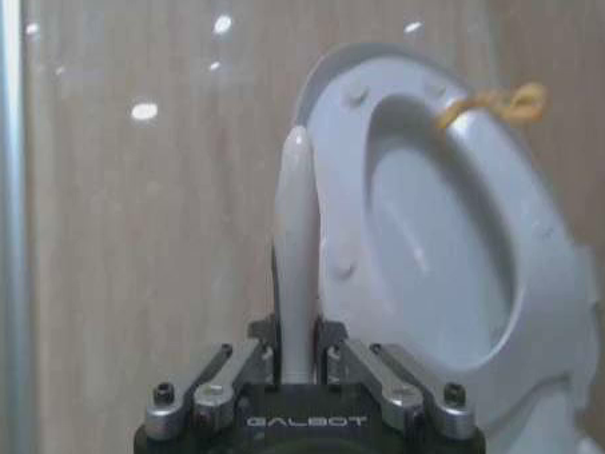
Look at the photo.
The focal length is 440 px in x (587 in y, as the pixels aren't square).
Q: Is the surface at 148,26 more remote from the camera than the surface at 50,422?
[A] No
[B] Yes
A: B
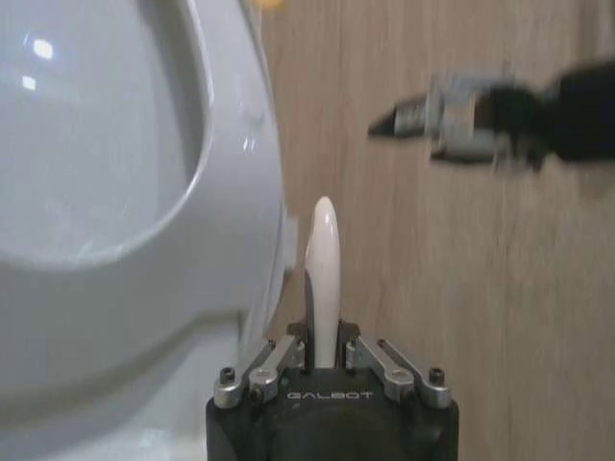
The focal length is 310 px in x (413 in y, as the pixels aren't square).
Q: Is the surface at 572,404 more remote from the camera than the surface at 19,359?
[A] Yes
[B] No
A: A
